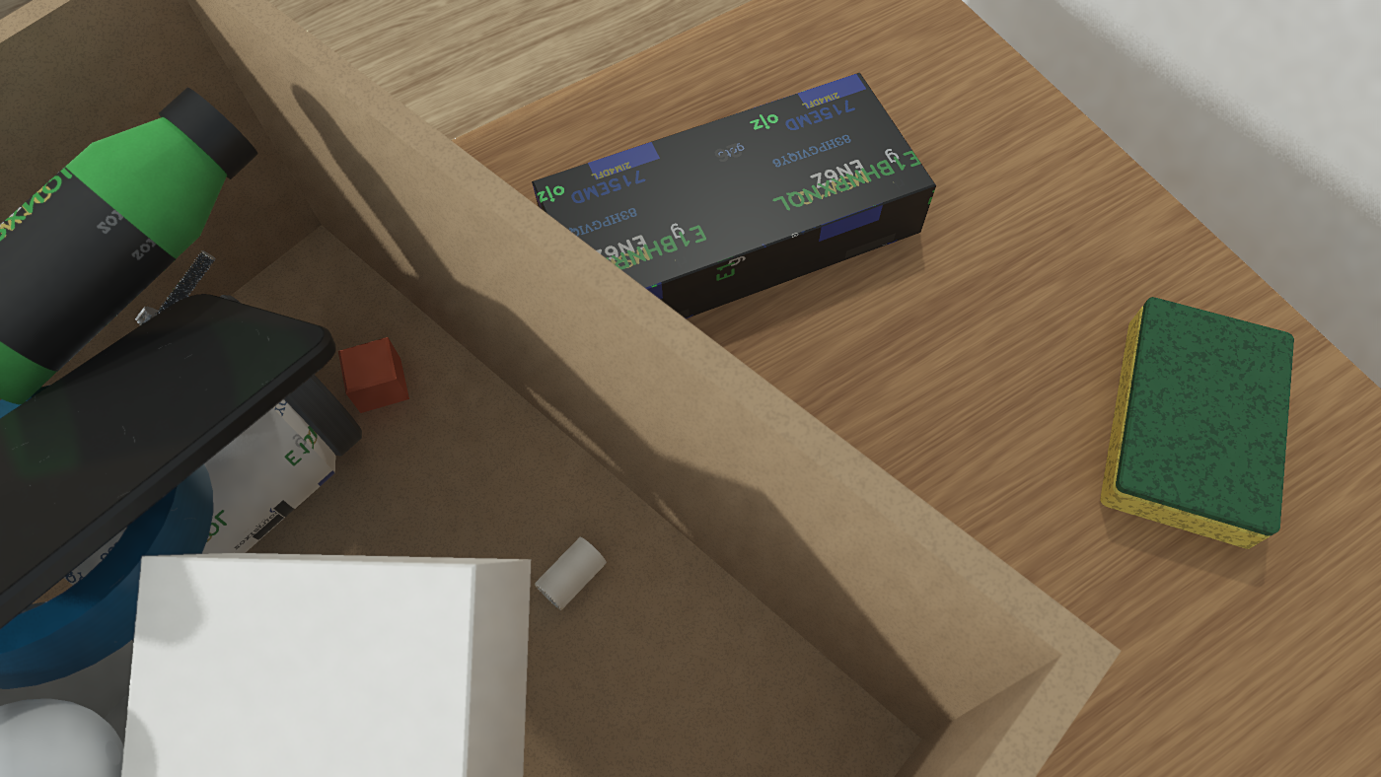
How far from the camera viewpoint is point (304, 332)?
321 mm

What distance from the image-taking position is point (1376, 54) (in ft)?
1.52

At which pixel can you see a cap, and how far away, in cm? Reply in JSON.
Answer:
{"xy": [570, 573], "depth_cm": 39.5}

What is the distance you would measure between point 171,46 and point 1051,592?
0.42 metres

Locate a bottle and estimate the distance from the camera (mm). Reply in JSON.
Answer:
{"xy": [107, 234], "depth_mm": 305}

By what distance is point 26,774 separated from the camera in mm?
245

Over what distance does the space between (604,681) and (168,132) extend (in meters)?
0.26

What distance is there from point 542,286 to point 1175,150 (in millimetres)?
471

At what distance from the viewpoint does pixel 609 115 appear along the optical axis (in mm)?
530

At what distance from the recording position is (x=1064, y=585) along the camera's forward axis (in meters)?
0.41

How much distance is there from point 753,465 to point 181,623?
16.7cm

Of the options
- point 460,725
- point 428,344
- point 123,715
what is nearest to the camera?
point 460,725

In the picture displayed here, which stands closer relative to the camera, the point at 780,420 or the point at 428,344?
the point at 780,420

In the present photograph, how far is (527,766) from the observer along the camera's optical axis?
1.233ft

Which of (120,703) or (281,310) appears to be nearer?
(120,703)

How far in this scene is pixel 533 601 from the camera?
0.41 meters

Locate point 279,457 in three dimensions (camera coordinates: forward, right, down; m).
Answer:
(0.369, -0.159, 0.026)

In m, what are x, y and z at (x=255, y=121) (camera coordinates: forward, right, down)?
(0.426, -0.194, -0.119)

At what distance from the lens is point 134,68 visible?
0.37 m
